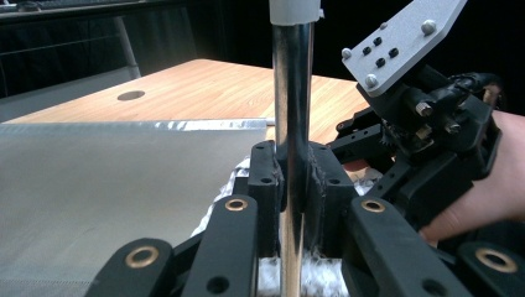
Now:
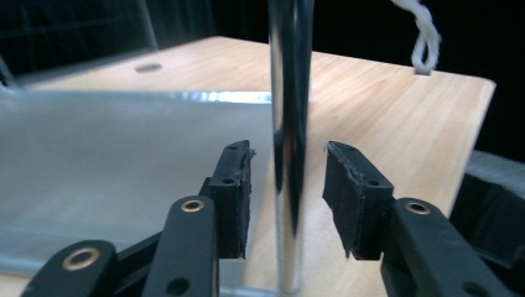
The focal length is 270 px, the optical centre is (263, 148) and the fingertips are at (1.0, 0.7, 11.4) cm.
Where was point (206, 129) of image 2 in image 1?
[194, 158]
